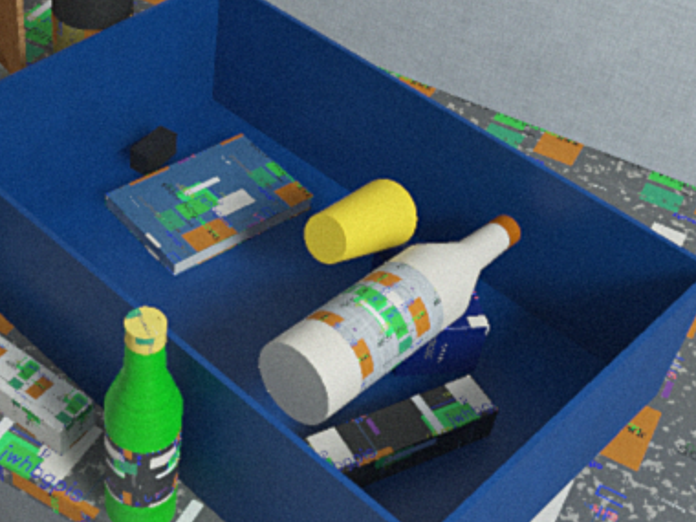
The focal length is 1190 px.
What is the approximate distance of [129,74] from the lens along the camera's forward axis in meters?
1.249

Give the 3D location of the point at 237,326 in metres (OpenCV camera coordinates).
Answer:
(-0.108, 0.064, 1.151)

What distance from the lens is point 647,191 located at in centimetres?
138.4

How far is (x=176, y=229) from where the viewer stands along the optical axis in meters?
1.208

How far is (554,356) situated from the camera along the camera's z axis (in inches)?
46.58

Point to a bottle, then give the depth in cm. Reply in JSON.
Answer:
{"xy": [141, 431], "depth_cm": 88.1}

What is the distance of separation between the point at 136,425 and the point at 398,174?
47.5 centimetres

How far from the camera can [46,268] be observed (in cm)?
100.2

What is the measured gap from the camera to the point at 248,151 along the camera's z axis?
1311mm

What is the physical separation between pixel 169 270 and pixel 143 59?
0.239 meters

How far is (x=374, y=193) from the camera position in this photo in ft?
3.659

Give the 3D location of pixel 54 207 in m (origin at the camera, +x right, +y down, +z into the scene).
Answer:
(-0.311, -0.056, 1.232)

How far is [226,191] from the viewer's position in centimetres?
126.0
